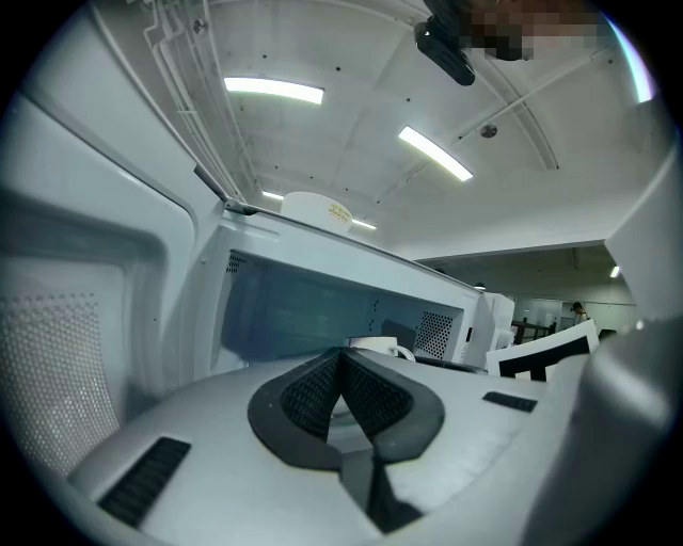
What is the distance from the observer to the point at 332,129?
256.6 cm

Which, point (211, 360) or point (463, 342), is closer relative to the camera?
point (211, 360)

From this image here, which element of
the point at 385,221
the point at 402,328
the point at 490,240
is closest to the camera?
the point at 402,328

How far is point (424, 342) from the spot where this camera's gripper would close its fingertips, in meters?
0.20

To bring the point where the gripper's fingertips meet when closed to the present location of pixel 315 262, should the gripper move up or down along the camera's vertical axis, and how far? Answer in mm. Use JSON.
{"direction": "up", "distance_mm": 60}

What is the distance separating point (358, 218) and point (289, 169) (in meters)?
2.67

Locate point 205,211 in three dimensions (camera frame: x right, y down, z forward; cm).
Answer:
(-7.3, -3.2, 6.8)

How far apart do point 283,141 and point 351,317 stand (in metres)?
4.34

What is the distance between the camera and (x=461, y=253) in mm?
2828

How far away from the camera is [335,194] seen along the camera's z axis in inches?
189.93

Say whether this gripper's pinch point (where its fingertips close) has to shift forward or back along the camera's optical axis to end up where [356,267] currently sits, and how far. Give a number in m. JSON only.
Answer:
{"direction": "forward", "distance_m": 0.024}

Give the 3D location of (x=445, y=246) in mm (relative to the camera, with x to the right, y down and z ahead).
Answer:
(2331, -547, 3232)

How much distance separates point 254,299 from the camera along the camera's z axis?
31.8 cm

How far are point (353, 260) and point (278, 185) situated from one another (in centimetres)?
583.9

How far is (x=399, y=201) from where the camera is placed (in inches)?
167.40

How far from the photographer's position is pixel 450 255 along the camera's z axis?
10.065 ft

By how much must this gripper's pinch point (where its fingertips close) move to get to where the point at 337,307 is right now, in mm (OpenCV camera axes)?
(-17, 39, 291)

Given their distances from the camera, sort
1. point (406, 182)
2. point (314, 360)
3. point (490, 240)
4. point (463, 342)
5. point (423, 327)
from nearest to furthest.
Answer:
1. point (314, 360)
2. point (463, 342)
3. point (423, 327)
4. point (490, 240)
5. point (406, 182)

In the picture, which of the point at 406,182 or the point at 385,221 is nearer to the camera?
the point at 406,182

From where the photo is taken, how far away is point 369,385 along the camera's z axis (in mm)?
74

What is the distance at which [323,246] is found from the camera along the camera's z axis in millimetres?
124

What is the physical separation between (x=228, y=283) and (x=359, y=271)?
0.358ft

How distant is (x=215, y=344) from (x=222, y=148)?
14.993 feet

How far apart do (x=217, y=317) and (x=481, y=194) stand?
4.00 m

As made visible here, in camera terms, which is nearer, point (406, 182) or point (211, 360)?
point (211, 360)

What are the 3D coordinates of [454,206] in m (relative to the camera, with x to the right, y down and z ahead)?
(2.541, -1.470, 3.069)

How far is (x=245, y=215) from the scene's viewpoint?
104 mm
